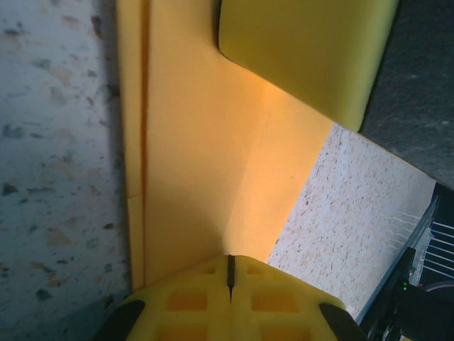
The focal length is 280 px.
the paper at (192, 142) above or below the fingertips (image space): Above
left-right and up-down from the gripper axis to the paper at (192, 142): Left 0.4 inches, up 1.8 inches
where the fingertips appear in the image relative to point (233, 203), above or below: Below
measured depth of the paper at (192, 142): 2.8 inches
